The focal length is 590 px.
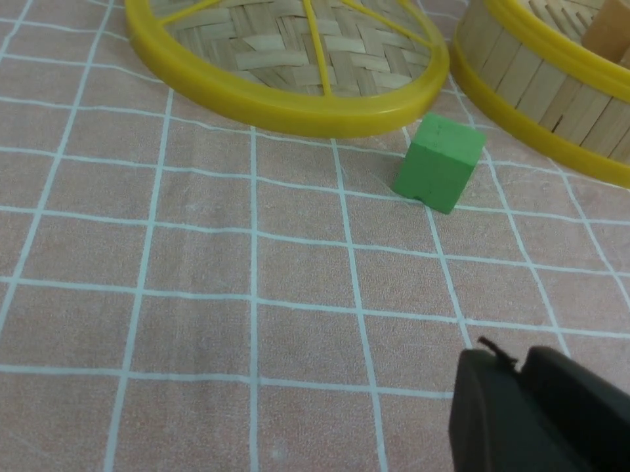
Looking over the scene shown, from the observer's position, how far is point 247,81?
0.304 meters

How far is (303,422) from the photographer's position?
202mm

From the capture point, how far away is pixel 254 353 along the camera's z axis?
0.706 feet

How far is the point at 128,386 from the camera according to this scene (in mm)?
194

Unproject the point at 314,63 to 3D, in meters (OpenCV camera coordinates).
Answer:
(0.000, -0.093, 0.320)

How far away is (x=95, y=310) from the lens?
211 millimetres

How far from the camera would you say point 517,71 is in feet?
1.134

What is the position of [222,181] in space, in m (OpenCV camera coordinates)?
(-0.043, -0.026, 0.274)

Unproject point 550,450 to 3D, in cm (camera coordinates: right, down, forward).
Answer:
(3.3, 3.0, 8.6)

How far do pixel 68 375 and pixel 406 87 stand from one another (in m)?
0.235

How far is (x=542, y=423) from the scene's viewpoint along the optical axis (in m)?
0.093

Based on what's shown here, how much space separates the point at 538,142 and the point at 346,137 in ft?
0.383

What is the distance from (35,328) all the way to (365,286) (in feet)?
0.425

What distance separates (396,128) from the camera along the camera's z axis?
0.336 metres

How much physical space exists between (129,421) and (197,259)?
0.074 meters

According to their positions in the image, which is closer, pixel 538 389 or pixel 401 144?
pixel 538 389

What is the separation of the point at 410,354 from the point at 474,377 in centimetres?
12.9

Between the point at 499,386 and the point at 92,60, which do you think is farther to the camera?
the point at 92,60

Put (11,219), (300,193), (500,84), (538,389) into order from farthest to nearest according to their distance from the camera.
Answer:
(500,84) > (300,193) > (11,219) > (538,389)

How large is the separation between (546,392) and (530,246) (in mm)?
209

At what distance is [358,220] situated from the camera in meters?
0.280

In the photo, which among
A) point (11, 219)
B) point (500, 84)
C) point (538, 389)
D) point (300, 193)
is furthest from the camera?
point (500, 84)
